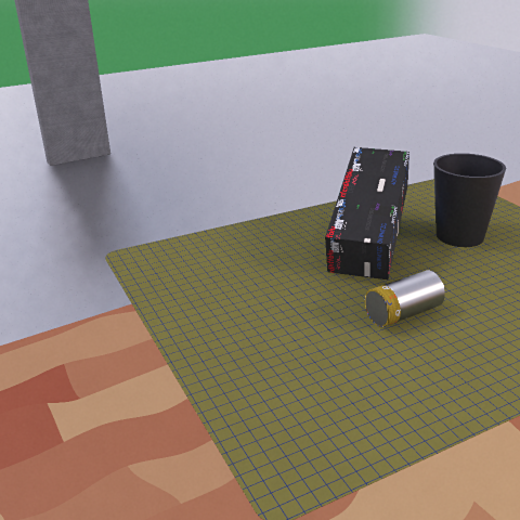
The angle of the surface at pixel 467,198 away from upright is 8°.
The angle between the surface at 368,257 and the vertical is 18°.
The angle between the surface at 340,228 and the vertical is 72°.
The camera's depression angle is 28°.
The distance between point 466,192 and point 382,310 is 6.9 inches.
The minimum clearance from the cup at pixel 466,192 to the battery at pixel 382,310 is 4.3 inches.
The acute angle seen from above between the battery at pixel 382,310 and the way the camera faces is 62°.
